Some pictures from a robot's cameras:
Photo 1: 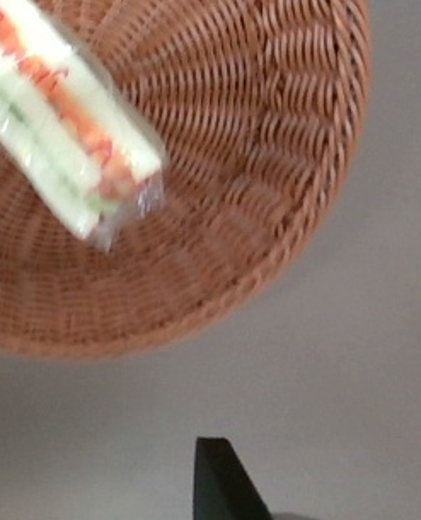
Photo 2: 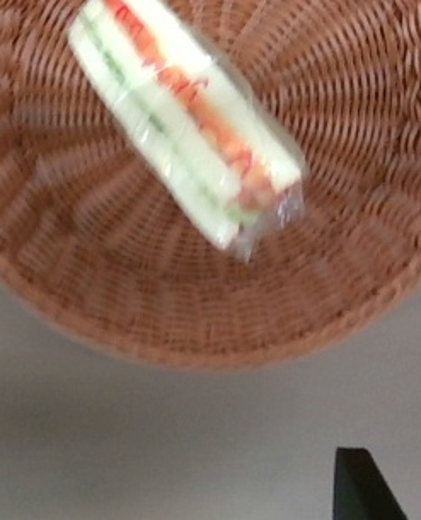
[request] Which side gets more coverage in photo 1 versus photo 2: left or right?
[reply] right
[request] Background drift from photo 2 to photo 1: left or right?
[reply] left
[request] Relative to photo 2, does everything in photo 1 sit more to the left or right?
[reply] left
